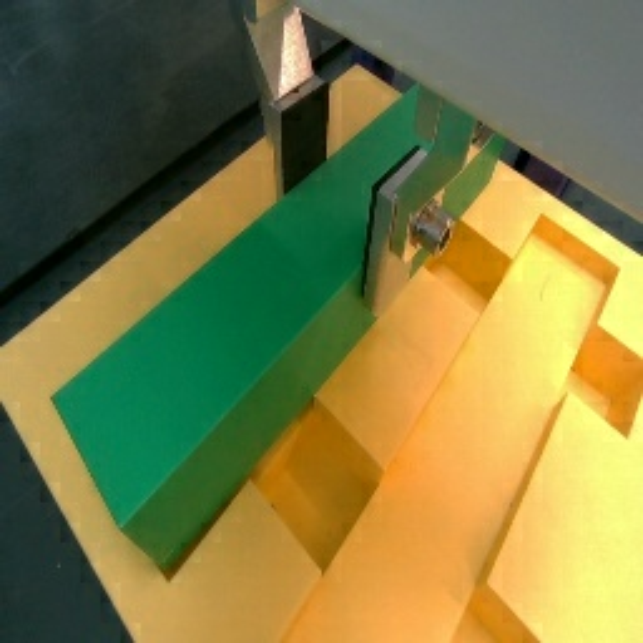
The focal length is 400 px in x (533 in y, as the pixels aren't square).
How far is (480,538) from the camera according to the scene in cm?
13.7

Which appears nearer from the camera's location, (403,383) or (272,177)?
(403,383)

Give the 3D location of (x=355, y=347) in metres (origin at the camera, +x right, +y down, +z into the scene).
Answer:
(0.017, 0.007, 0.158)

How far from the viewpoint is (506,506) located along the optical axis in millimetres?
142

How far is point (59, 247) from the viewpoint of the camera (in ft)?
0.772

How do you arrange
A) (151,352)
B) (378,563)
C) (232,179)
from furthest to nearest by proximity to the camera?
(232,179) > (378,563) > (151,352)

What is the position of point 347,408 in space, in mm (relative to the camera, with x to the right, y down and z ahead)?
(13, 23, 147)

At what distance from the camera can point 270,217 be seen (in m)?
0.135

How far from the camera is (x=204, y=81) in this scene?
282 millimetres

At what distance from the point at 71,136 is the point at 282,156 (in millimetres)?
175

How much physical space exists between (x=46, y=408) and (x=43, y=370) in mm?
13

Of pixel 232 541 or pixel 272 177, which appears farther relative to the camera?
pixel 272 177

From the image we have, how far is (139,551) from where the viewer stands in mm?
121

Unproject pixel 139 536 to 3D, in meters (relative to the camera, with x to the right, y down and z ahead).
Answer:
(-0.043, 0.040, 0.097)

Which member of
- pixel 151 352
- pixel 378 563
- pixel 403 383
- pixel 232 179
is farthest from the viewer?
pixel 232 179

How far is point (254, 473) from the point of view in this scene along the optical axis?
14.4 centimetres

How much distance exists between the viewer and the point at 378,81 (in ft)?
0.789

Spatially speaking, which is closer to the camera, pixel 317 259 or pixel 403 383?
pixel 317 259

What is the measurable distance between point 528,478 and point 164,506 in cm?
12.2

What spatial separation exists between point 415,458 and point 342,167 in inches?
3.43

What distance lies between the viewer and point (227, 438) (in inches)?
4.28

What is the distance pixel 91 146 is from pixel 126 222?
0.039 m

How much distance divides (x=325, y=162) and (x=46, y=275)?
7.30 inches
